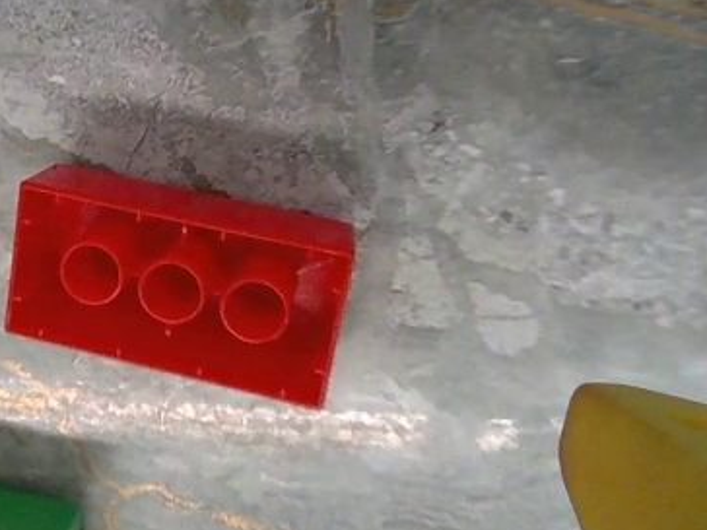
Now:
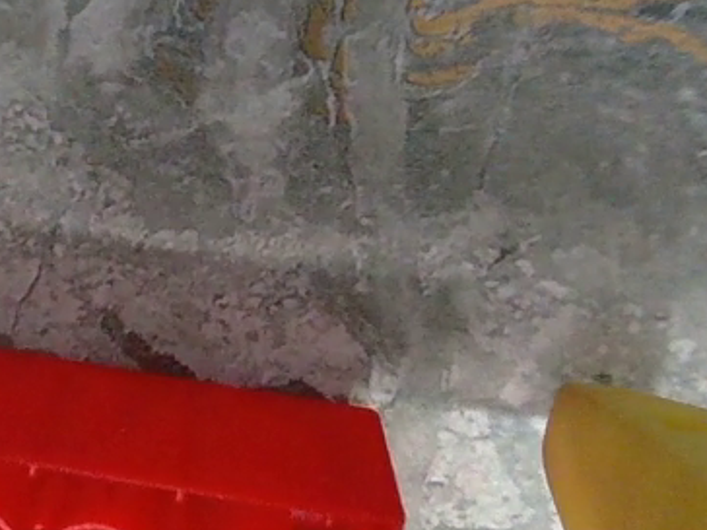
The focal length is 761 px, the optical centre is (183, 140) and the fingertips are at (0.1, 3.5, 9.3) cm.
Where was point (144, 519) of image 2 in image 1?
[201, 261]
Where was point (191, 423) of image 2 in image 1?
[234, 208]
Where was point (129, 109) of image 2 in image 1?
[206, 28]
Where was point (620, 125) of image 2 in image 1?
[506, 42]
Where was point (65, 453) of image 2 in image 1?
[158, 207]
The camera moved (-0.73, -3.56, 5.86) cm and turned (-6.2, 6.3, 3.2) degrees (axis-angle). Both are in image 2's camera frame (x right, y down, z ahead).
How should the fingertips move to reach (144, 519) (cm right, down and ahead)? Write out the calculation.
Match in image 1: (201, 261)
Lens distortion: small
With the camera's turn undone = (201, 261) rotated by (6.2, -6.3, -3.2) degrees = (122, 179)
Parallax in y = 179 - 519 = -340 px
Pixels from centre = 179 - 140 = 39 px
Depth = (focal length * move down - pixels from centre * move ahead) / parallax = (761 * (-3.56) - 39 * 5.86) / (-340) = (-2709.16 - 228.54) / (-340) = -2937.7 / (-340) = 8.6 cm
Right of the camera = (x - centre x) * depth / focal length = (144 - 183) * 8.6 / 761 = -0.4 cm
Down from the camera = (y - centre y) * depth / focal length = (519 - 140) * 8.6 / 761 = 4.3 cm
From the fingertips = (right, down, depth) - fingertips = (-0.4, 4.3, 8.6) - (0.1, 3.5, 9.3) = (-0.5, 0.8, -0.7) cm
If I closed now, would that point be between the fingertips? yes
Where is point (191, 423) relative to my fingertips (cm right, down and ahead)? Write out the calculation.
Match in image 1: (234, 208)
Lens distortion: small
With the camera's turn undone = (234, 208) rotated by (6.2, -6.3, -3.2) degrees = (152, 125)
Parallax in y = 125 - 423 = -298 px
Pixels from centre = 125 - 140 = -15 px
Depth = (focal length * move down - pixels from centre * move ahead) / parallax = (761 * (-3.56) - (-15) * 5.86) / (-298) = (-2709.16 - (-87.9)) / (-298) = -2621.26 / (-298) = 8.8 cm
Right of the camera = (x - centre x) * depth / focal length = (191 - 183) * 8.8 / 761 = 0.1 cm
Down from the camera = (y - centre y) * depth / focal length = (423 - 140) * 8.8 / 761 = 3.3 cm
From the fingertips = (right, down, depth) - fingertips = (0.1, 3.3, 8.8) - (0.1, 3.5, 9.3) = (0.0, -0.2, -0.5) cm
If I closed now, would that point be between the fingertips? yes
